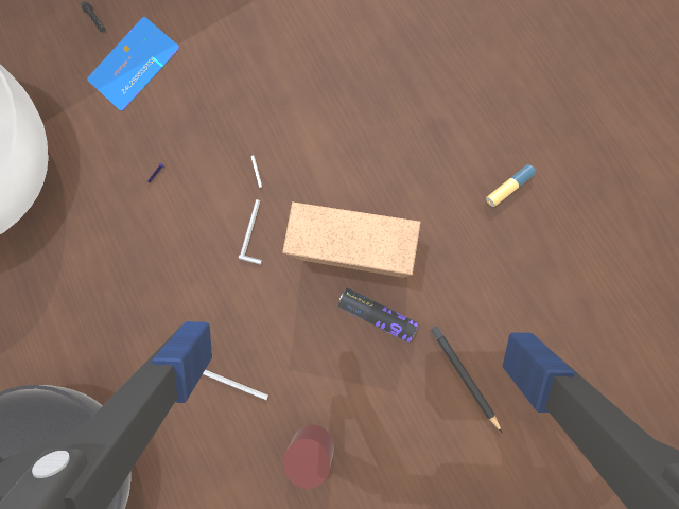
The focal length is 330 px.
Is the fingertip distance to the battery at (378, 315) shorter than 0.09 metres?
no
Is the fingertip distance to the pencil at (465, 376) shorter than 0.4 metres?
yes
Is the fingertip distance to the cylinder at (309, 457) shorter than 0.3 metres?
yes
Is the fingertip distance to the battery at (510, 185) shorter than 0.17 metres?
no
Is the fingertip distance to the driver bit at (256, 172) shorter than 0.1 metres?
no
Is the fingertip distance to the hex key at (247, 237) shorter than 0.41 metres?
yes
